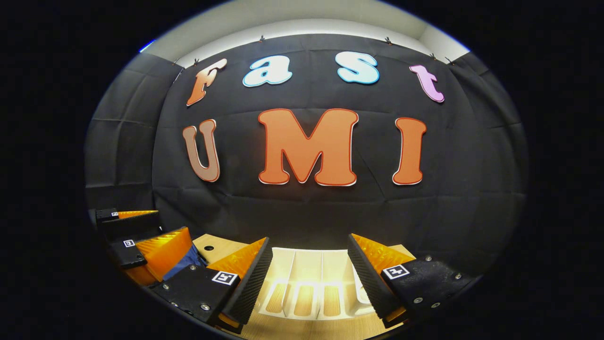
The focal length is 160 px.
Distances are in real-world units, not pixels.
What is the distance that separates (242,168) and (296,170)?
0.215 meters

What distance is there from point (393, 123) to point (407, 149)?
0.406 ft

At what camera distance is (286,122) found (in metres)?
0.503

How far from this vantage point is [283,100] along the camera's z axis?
497 millimetres

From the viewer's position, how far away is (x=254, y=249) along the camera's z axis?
116 millimetres

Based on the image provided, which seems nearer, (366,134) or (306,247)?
(366,134)

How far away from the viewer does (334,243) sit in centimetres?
60.3

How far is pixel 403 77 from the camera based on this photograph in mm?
413

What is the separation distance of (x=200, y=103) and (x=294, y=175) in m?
0.614

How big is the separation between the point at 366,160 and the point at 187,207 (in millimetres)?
930

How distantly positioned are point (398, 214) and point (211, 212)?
2.895 feet

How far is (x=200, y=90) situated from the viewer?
1.739ft

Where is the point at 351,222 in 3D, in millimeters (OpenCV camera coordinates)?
(200, 226, 565)

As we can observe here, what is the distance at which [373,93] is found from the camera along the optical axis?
1.456 feet

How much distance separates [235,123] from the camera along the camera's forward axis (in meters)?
0.532

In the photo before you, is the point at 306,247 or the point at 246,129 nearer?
the point at 246,129

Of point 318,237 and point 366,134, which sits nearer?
point 366,134

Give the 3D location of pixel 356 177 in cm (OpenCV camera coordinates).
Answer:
(18.8, 1.6, 51.0)

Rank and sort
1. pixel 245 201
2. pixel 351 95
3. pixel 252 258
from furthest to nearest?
pixel 245 201
pixel 351 95
pixel 252 258

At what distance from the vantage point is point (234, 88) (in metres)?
0.514

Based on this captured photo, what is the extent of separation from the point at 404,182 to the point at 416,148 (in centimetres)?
15.7

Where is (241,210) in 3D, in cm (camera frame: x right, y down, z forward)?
(-27.4, 19.1, 61.9)

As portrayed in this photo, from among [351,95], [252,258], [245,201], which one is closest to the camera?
[252,258]
